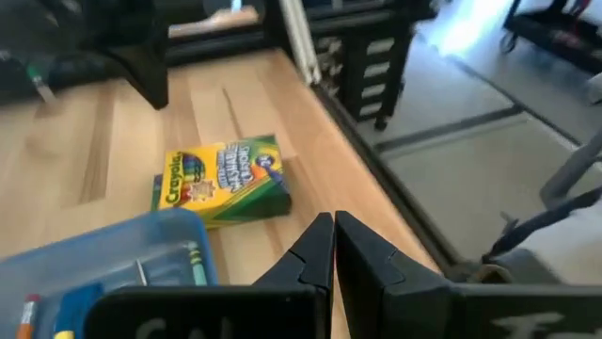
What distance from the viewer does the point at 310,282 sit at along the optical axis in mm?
60

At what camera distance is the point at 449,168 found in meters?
1.252

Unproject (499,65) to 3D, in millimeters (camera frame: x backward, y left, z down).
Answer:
(-1902, -1231, -676)

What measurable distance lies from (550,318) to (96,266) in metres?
0.259

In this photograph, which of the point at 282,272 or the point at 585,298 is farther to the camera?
the point at 282,272

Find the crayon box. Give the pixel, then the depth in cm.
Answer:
(221, 181), 24.0 cm

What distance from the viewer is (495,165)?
49.47 inches

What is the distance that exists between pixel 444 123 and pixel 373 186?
137.1 centimetres

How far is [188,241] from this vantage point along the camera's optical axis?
0.228 meters

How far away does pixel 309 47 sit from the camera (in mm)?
401

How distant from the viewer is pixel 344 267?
0.284ft

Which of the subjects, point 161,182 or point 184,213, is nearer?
point 184,213

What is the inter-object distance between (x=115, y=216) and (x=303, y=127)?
7.76 inches

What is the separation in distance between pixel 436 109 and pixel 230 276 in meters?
1.579

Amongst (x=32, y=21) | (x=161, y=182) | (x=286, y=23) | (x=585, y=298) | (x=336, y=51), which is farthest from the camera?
(x=336, y=51)

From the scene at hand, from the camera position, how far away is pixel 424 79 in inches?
70.28

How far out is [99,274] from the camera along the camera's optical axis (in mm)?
217

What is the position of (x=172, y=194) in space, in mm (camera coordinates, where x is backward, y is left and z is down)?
(-234, 101, 17)
